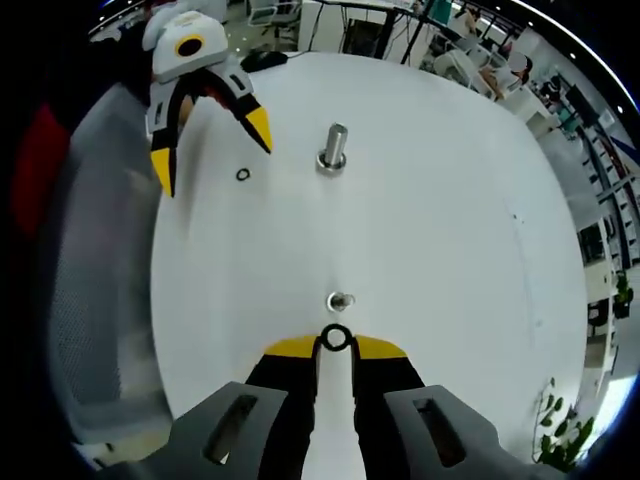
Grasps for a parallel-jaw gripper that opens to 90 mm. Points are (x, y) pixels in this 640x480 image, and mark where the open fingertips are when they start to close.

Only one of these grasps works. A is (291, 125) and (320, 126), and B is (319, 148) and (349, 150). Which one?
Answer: B

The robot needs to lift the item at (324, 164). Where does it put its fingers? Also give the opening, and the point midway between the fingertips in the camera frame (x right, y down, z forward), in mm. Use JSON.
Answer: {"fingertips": [[316, 148], [352, 152]], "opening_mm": 41, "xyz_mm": [8, -105, 220]}

